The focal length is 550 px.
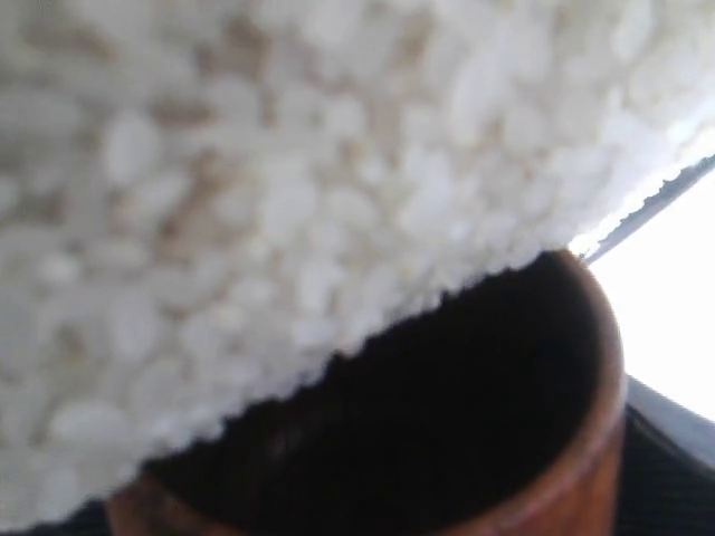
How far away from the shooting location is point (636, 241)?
361mm

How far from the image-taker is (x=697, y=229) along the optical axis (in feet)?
1.102

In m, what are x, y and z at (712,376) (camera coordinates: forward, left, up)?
(0.338, -0.216, -0.080)

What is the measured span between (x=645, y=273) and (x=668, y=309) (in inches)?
1.04

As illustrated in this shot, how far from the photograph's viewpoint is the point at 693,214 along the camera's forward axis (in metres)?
0.338

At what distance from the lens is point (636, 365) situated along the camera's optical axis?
36.7 centimetres

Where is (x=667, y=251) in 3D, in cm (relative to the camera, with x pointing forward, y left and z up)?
(34.8, -19.5, -0.5)

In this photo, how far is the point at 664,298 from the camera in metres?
0.352

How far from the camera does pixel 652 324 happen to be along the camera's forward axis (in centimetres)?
35.8

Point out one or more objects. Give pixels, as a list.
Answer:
- wooden cup (581, 475)

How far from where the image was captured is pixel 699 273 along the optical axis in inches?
13.26

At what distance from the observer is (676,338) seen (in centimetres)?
34.9
